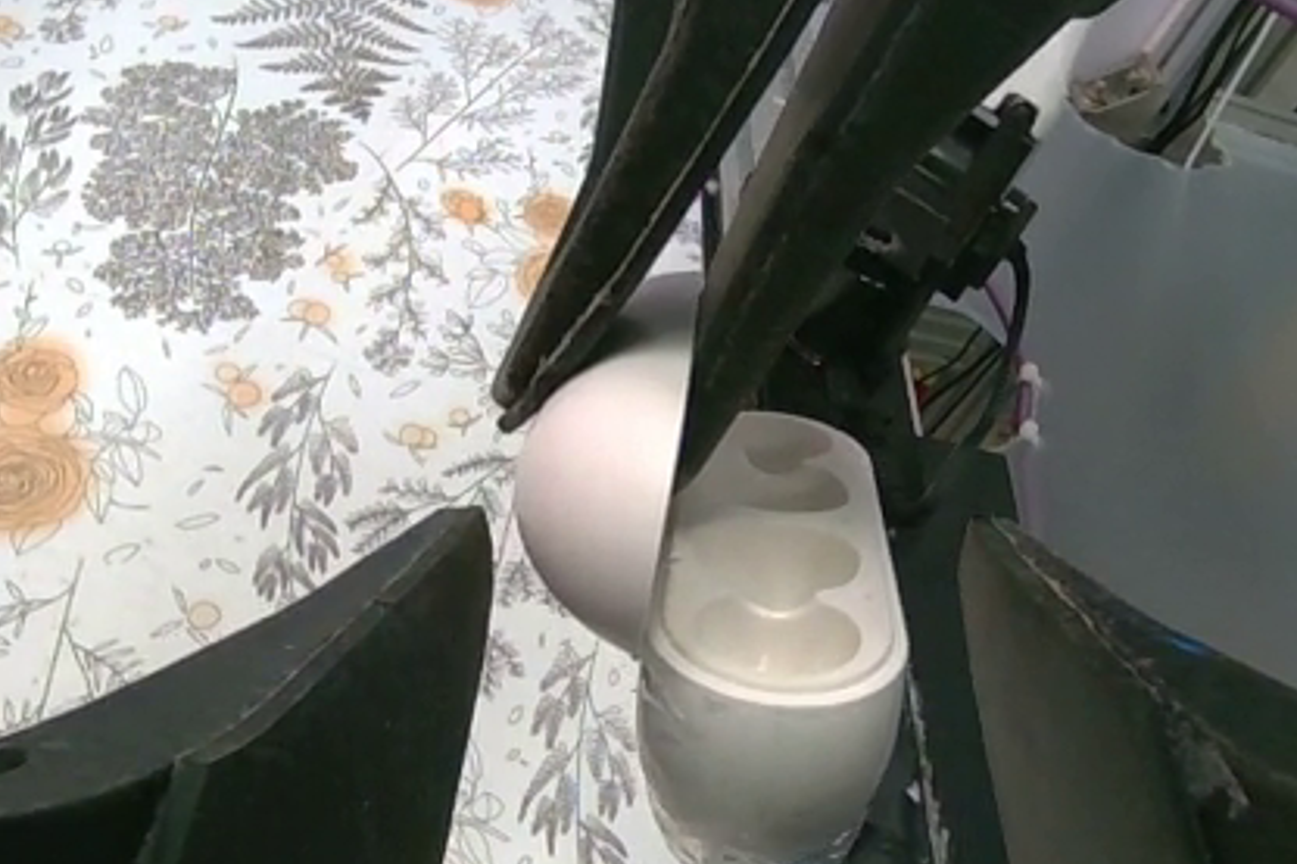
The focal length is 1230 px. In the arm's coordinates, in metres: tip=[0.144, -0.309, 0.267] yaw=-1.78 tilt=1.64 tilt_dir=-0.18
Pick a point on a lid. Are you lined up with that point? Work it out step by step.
Lid: at (597, 460)
Where the gripper would land if it went straight down: (725, 539)
Offset right in the image ≈ -0.023 m
Offset up in the image ≈ -0.024 m, after correcting for the viewing angle (in raw pixels, the point is above the landing spot)
Image right, in the arm's axes = (cos(yaw), sin(yaw)) = (cos(-1.78), sin(-1.78)) = (-0.208, -0.978)
Image up, in the arm's axes = (-sin(yaw), cos(yaw)) = (0.978, -0.208)
Move = offset right * image right + offset up * image up = -0.023 * (-0.208, -0.978) + (-0.024) * (0.978, -0.208) = (-0.019, 0.027) m
Goal = tip + move = (0.144, -0.309) + (-0.019, 0.027) = (0.125, -0.282) m
Distance to move = sqrt((-0.019)^2 + 0.027^2) = 0.033 m
Lined up (within 0.02 m)? 0.033 >= 0.02, so no
